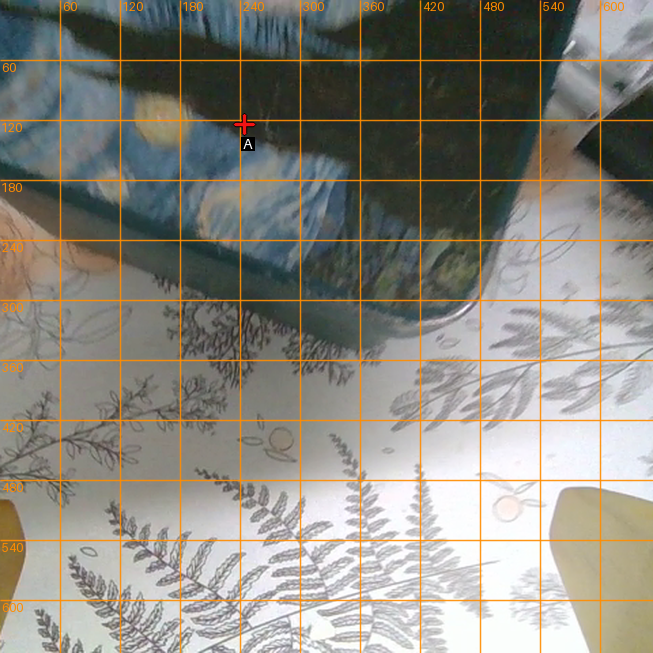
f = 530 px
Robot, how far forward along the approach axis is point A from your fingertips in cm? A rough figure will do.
4
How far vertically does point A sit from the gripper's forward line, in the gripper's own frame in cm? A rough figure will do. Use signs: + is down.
-6
